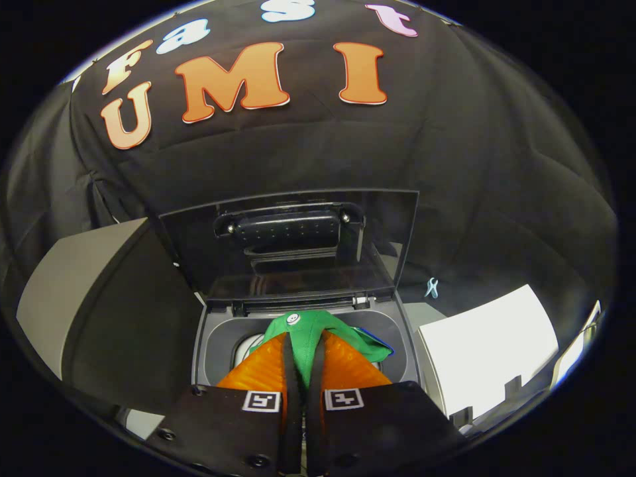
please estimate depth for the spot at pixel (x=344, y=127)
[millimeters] 634mm.
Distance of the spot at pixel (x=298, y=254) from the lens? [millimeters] 333mm.
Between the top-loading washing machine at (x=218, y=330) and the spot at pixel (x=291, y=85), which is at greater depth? The spot at pixel (x=291, y=85).
